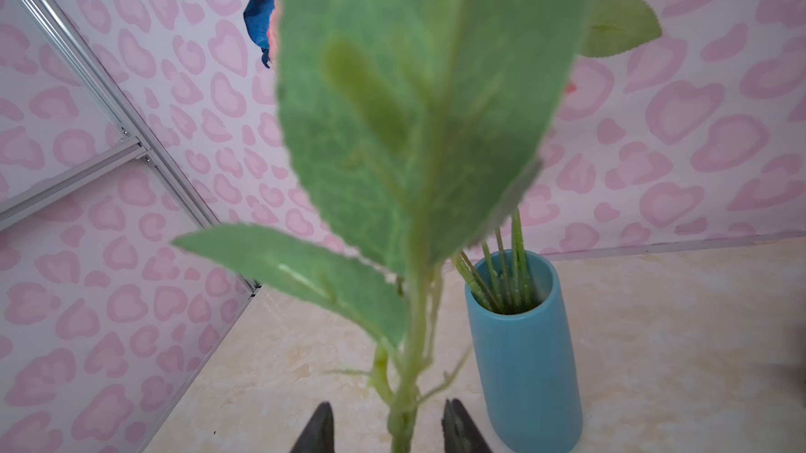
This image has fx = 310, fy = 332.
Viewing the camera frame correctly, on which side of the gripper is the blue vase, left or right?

Right.

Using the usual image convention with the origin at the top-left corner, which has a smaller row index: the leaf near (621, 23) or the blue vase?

The leaf.

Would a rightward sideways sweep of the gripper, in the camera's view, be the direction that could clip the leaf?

Yes.

